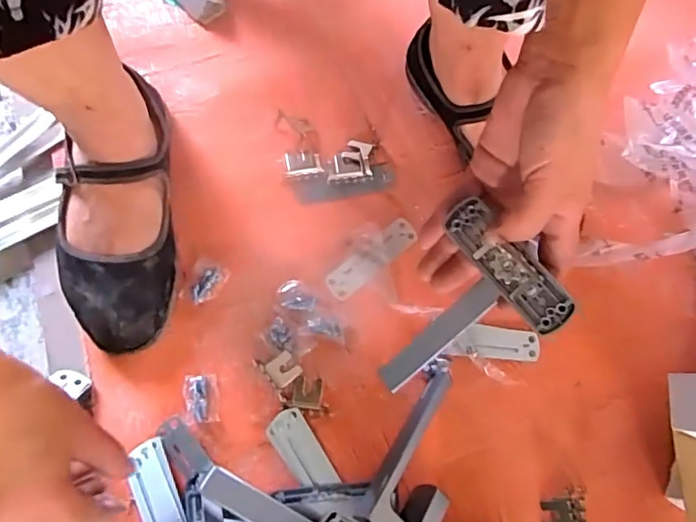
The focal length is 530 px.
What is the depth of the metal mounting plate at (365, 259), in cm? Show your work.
Edges: (330, 292), (408, 221)
Actual size ≈ 9.7 cm
Apparent size = √((408 − 330)² + (292 − 221)²) = 105 px
Depth = focal length × actual size / apparent size = 530 × 9.7 / 105 = 49.0 cm
